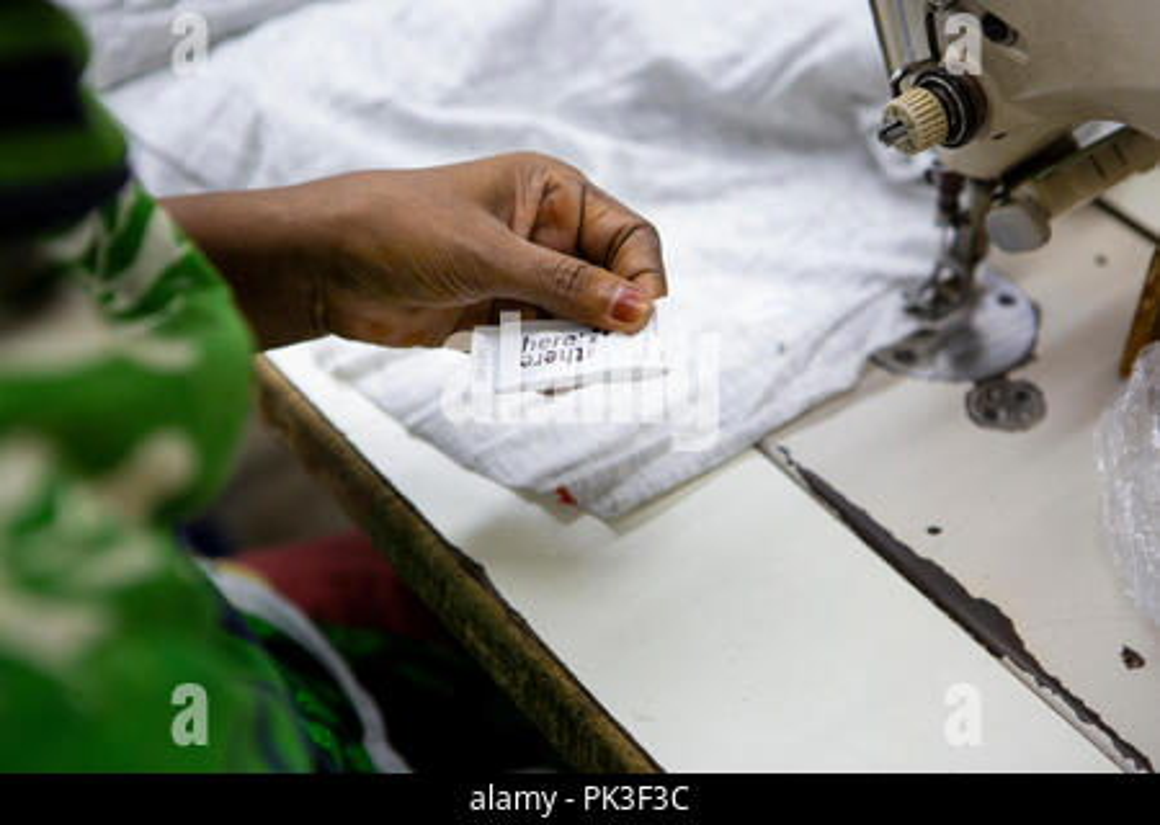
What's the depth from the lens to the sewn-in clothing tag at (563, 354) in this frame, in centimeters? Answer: roughly 53.7 centimeters
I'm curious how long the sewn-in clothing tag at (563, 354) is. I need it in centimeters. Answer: roughly 5.8 centimeters
